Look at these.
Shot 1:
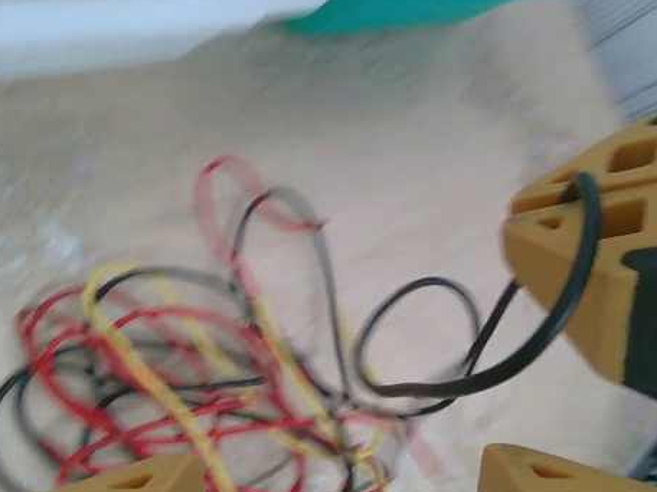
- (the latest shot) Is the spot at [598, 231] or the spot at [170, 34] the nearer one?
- The spot at [598, 231].
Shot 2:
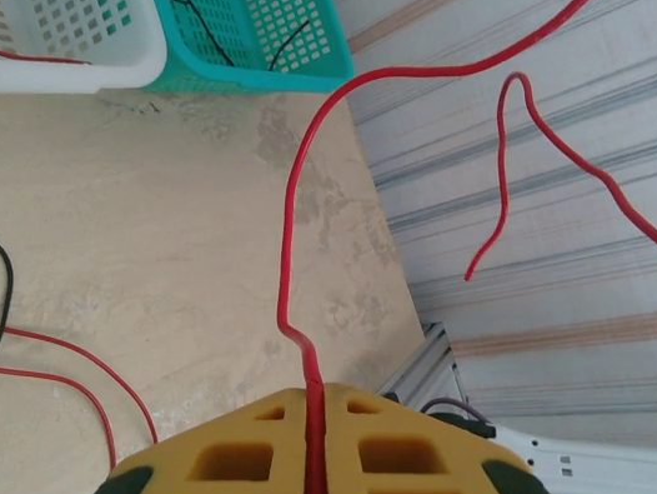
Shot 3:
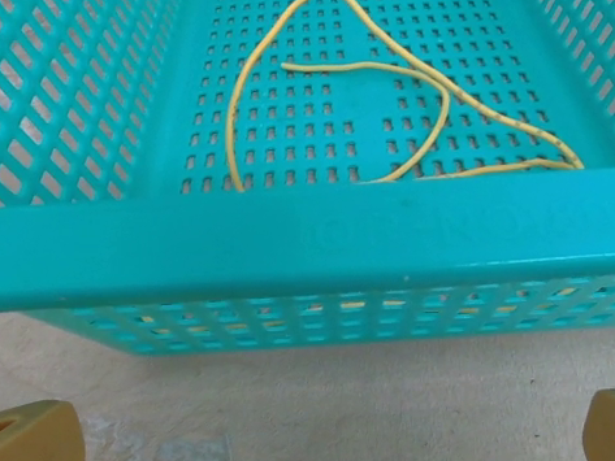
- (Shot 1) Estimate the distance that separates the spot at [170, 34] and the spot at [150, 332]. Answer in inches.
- 5.4in.
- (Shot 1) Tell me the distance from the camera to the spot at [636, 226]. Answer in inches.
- 4.5in.
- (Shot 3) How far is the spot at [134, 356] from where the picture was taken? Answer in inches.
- 6.9in.
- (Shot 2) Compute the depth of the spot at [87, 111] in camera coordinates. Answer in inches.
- 14.9in.
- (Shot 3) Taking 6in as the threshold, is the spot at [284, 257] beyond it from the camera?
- No.
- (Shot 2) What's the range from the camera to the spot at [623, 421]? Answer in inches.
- 28.3in.
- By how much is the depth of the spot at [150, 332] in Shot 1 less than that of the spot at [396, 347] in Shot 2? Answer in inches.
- 16.3in.
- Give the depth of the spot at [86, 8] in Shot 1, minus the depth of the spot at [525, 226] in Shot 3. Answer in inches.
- 4.7in.
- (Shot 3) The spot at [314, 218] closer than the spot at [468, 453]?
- Yes.
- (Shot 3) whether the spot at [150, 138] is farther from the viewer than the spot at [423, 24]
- No.
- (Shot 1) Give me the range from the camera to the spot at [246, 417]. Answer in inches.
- 11.2in.
